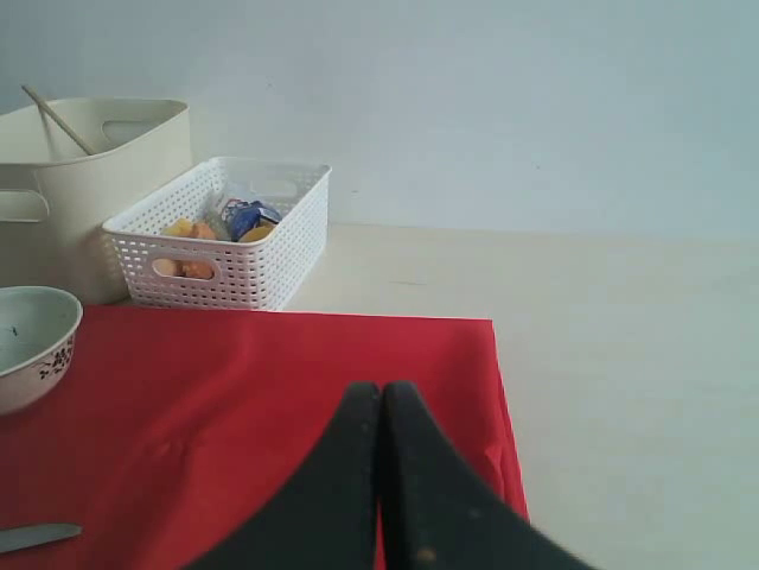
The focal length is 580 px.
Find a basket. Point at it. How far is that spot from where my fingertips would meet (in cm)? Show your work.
Where the fingertips would meet: at (384, 426), depth ≈ 12.0 cm
Basket: at (259, 273), depth ≈ 48.1 cm
Ahead = object depth − fingertip depth = 48.1 − 12.0 = 36.1 cm
Right of the fingertips ≈ -9.9 cm
Down from the fingertips ≈ -2.4 cm
Distance = √(ahead² + right² + down²) = √(36.1² + (-9.9)² + (-2.4)²) = 37.5 cm
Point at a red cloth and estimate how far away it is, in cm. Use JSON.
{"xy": [183, 415], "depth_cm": 40.1}
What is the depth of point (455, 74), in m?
0.60
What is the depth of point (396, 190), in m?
0.68
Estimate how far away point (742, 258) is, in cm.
62.6
